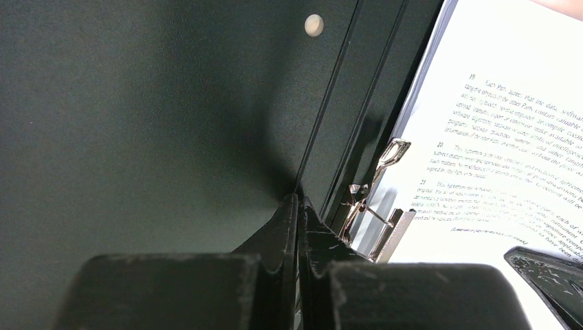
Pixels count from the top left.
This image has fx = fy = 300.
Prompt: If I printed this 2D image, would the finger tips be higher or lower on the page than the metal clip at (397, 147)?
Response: lower

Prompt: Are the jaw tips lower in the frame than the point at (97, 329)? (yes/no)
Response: no

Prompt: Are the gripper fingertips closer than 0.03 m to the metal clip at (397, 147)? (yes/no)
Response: no

